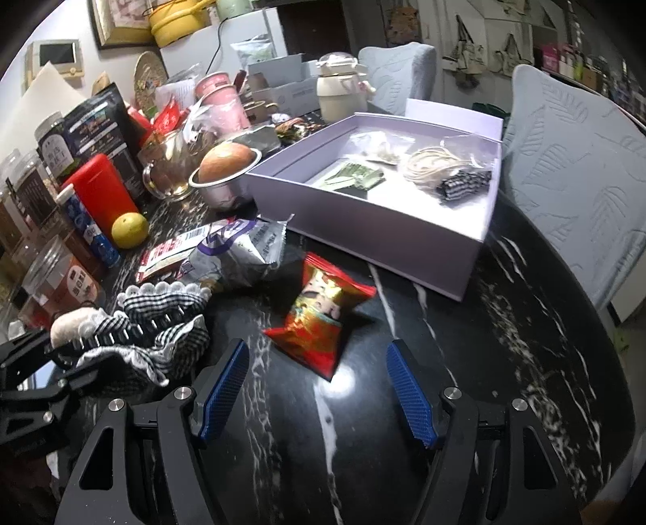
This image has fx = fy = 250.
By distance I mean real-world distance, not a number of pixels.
Operator: How long would a straight line from the spot at [427, 364] to the spot at [167, 209] be?
Robot: 17 inches
Operator: is the spot at [447, 122] behind the spot at [427, 364] depth-wise
Robot: yes
Operator: Depth-wise, which is further back, the spot at [399, 463] or the spot at [481, 97]?
Robot: the spot at [481, 97]
Operator: Can you see whether the spot at [208, 396] or the spot at [167, 209] is farther from the camera?
Robot: the spot at [167, 209]
